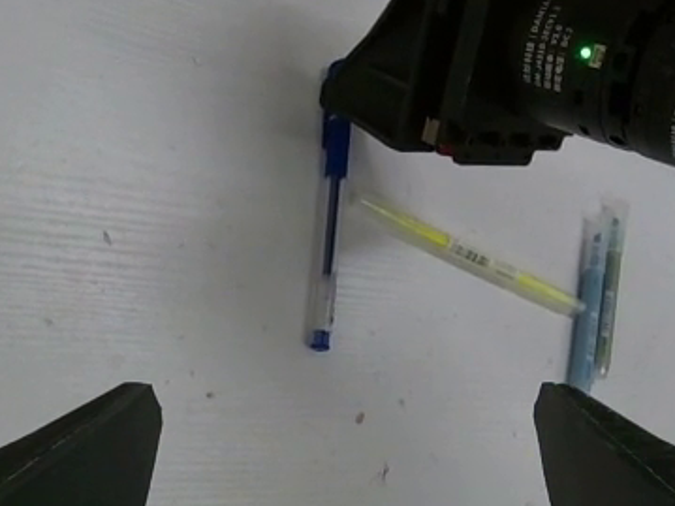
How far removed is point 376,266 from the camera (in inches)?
13.87

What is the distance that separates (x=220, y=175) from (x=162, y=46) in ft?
0.200

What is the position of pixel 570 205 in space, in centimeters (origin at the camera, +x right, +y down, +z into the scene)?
(14.1, -2.8, 44.0)

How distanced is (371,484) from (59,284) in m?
0.153

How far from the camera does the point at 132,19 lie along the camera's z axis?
324 mm

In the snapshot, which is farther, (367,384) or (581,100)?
(367,384)

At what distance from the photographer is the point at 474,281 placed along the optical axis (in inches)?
15.10

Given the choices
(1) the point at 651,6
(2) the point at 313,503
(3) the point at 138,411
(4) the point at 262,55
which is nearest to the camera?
(3) the point at 138,411

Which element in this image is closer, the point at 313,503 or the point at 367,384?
the point at 313,503

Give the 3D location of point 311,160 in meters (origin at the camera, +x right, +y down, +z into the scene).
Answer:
(-0.012, -0.042, 0.350)

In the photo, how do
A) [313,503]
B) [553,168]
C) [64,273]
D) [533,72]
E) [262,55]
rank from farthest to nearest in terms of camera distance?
1. [553,168]
2. [262,55]
3. [313,503]
4. [64,273]
5. [533,72]

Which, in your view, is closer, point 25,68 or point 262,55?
point 25,68

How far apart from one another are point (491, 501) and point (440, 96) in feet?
0.636

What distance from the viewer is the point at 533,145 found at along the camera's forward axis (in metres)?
0.301

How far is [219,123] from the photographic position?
0.331m

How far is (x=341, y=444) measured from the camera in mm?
314

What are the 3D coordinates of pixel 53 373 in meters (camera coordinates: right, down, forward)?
(-0.101, 0.043, 0.264)

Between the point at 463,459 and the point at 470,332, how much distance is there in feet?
0.214

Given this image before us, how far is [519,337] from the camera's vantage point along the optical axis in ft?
1.272

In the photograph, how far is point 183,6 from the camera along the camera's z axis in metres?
0.339

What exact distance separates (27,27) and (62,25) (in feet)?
0.045

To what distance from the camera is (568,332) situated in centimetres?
40.9

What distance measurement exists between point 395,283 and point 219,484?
12.9 cm
